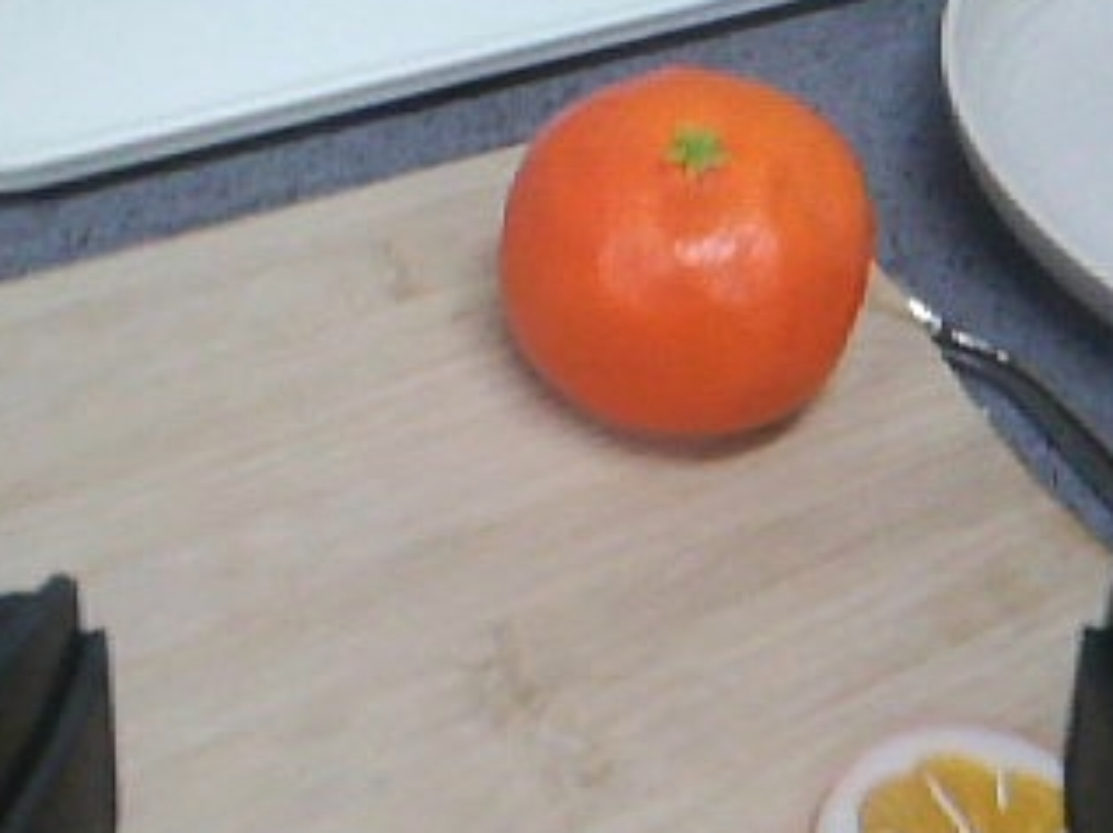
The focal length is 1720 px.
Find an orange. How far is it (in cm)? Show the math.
Position in the image: (687, 211)
Edge pixels: (502, 252), (873, 252)
Apparent span = 873 − 502 = 371 px
Actual span ≈ 6.9 cm
Depth = focal length × actual span ÷ apparent span = 1720 × 6.9 ÷ 371 = 32.0 cm
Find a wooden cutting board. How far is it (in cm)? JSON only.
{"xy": [495, 691], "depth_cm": 29.1}
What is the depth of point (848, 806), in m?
0.282
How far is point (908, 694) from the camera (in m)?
0.301
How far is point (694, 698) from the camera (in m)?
0.295
